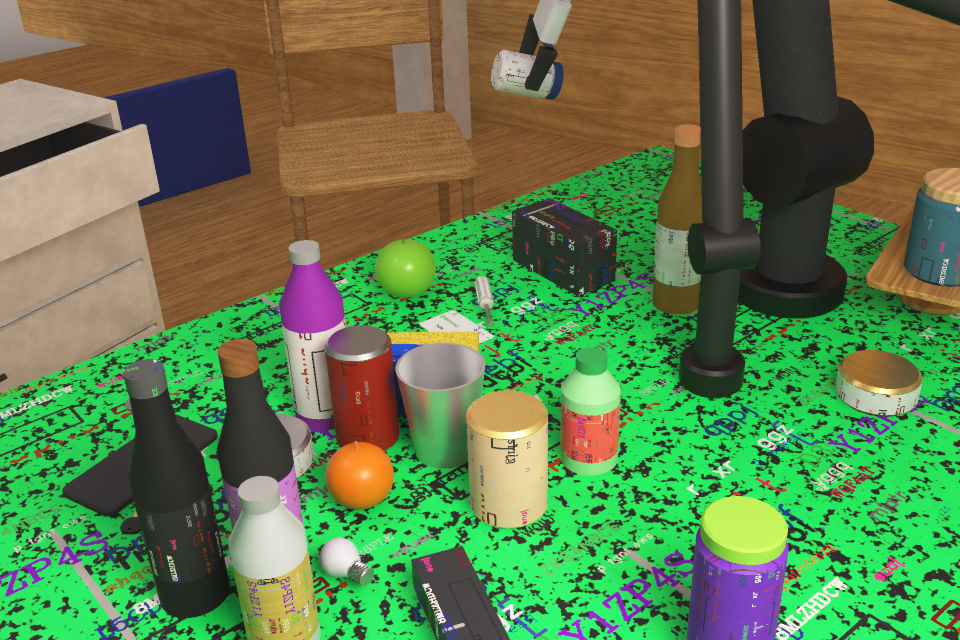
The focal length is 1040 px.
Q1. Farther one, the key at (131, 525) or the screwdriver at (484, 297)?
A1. screwdriver

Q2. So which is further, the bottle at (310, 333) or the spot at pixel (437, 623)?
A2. bottle at (310, 333)

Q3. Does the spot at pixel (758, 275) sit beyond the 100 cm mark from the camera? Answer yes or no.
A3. Yes.

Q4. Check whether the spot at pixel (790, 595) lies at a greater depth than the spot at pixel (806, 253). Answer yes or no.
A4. No.

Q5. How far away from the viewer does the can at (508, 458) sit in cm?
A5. 91.7

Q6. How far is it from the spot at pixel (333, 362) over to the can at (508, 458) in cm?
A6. 21.0

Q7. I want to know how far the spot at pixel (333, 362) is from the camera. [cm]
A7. 101.3

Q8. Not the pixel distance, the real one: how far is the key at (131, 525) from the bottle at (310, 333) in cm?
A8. 24.9

